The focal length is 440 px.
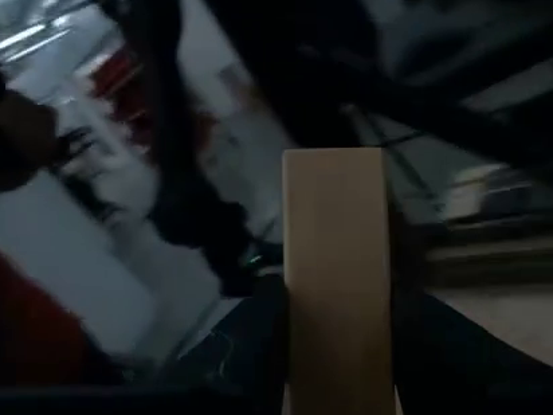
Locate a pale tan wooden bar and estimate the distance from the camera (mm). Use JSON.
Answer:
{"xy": [334, 246], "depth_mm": 97}

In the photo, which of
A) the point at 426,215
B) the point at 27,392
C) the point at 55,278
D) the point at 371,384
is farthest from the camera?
the point at 55,278

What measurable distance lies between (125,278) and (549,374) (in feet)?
8.988

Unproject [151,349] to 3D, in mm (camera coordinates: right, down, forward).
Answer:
(-673, 766, 2349)

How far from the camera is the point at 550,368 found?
6.1cm

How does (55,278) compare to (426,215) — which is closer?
(426,215)

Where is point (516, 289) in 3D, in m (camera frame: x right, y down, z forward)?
(0.191, 0.065, 0.336)

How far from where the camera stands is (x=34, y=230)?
2.292 metres

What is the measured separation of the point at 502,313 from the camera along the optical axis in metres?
0.326

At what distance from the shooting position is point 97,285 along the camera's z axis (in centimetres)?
244.0

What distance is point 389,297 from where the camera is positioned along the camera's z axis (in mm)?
93

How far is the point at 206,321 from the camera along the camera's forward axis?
225.4 centimetres

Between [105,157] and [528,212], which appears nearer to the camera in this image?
[528,212]

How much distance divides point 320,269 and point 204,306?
93.52 inches

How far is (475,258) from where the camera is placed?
373 millimetres

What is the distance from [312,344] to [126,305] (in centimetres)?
264.4

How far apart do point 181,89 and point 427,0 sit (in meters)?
0.470

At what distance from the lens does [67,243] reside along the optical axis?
2415 mm
